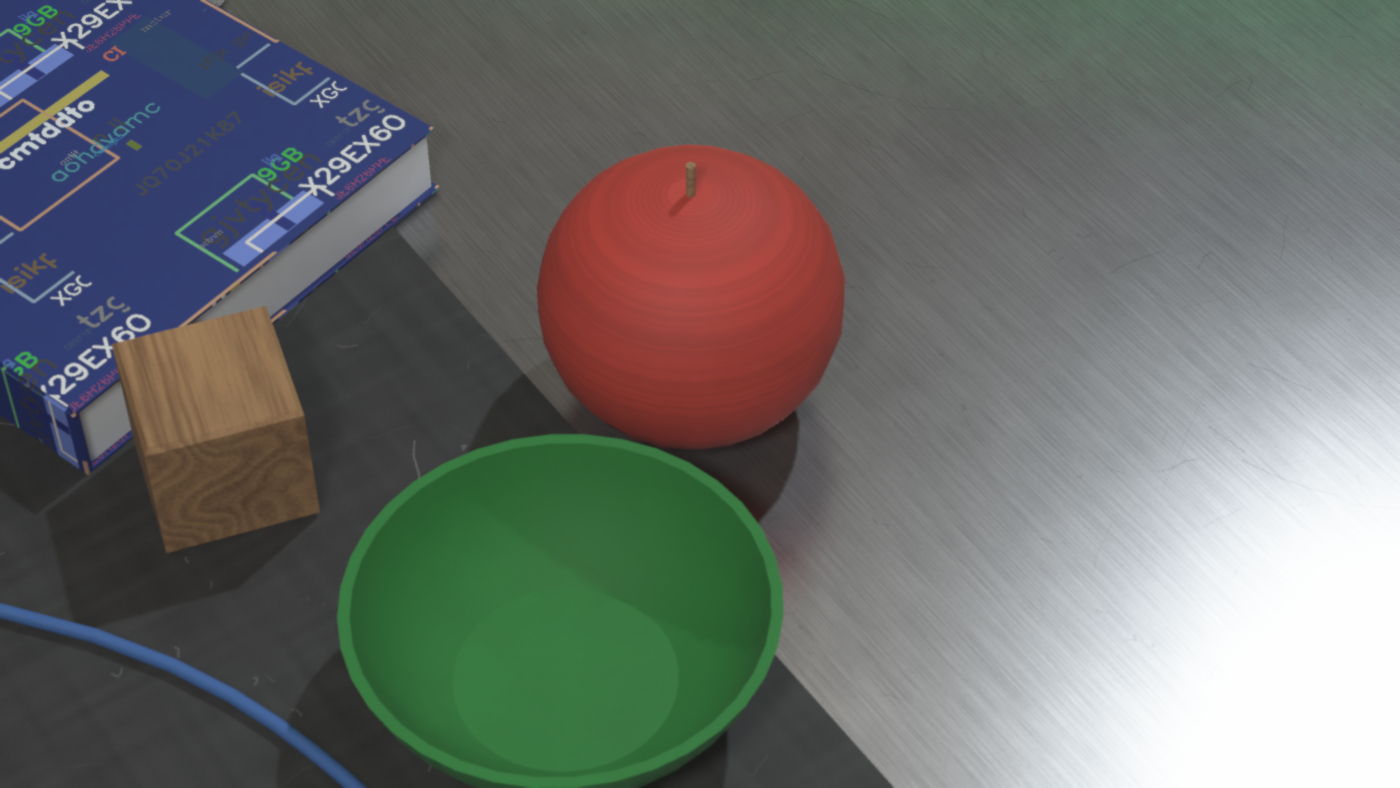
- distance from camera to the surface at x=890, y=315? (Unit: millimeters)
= 799
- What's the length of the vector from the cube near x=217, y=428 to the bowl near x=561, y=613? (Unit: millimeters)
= 101
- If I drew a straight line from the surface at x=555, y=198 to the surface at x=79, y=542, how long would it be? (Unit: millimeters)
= 181
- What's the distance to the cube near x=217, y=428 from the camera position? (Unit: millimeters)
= 713
